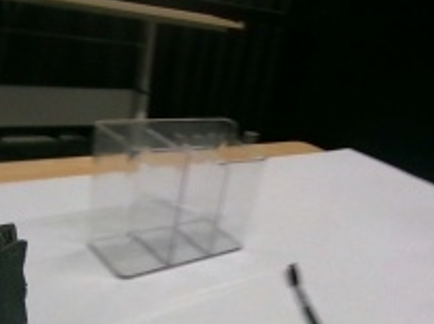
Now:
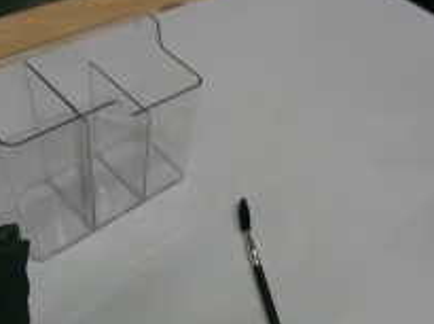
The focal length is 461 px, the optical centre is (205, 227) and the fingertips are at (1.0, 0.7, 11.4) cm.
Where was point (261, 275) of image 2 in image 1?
[311, 313]
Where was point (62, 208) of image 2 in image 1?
[143, 251]
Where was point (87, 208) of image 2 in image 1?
[164, 253]
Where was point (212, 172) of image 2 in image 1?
[266, 250]
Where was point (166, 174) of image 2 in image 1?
[229, 243]
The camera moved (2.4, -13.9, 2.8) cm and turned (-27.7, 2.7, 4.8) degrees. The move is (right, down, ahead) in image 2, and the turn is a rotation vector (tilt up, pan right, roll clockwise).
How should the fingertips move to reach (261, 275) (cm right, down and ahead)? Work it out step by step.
Same point in image 1: (311, 313)
Lens distortion: small
Without the rotation = (311, 313) rotated by (27.7, -2.7, -4.8) degrees = (288, 77)
Parallax in y = 77 - 275 = -198 px
Pixels from centre = 77 - 227 = -150 px
Depth = (focal length * move down - pixels from centre * move ahead) / parallax = (461 * (-13.9) - (-150) * 2.8) / (-198) = (-6407.9 - (-420)) / (-198) = -5987.9 / (-198) = 30.2 cm
Right of the camera = (x - centre x) * depth / focal length = (261 - 205) * 30.2 / 461 = 3.7 cm
Down from the camera = (y - centre y) * depth / focal length = (275 - 227) * 30.2 / 461 = 3.1 cm
Offset = (right, down, depth) - fingertips = (3.7, 3.1, 30.2) - (1.0, 0.7, 11.4) = (2.7, 2.4, 18.8) cm
Between the fingers? no
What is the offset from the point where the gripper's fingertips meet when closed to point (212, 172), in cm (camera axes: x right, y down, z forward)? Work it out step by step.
Same point in image 1: (266, 250)
Lens distortion: small
Without the rotation = (266, 250) rotated by (27.7, -2.7, -4.8) degrees = (240, 9)
Parallax in y = 9 - 172 = -163 px
Pixels from centre = 9 - 227 = -218 px
Depth = (focal length * move down - pixels from centre * move ahead) / parallax = (461 * (-13.9) - (-218) * 2.8) / (-163) = (-6407.9 - (-610.4)) / (-163) = -5797.5 / (-163) = 35.6 cm
Right of the camera = (x - centre x) * depth / focal length = (212 - 205) * 35.6 / 461 = 0.5 cm
Down from the camera = (y - centre y) * depth / focal length = (172 - 227) * 35.6 / 461 = -4.2 cm
Offset = (right, down, depth) - fingertips = (0.5, -4.2, 35.6) - (1.0, 0.7, 11.4) = (-0.5, -4.9, 24.2) cm
Between the fingers? no
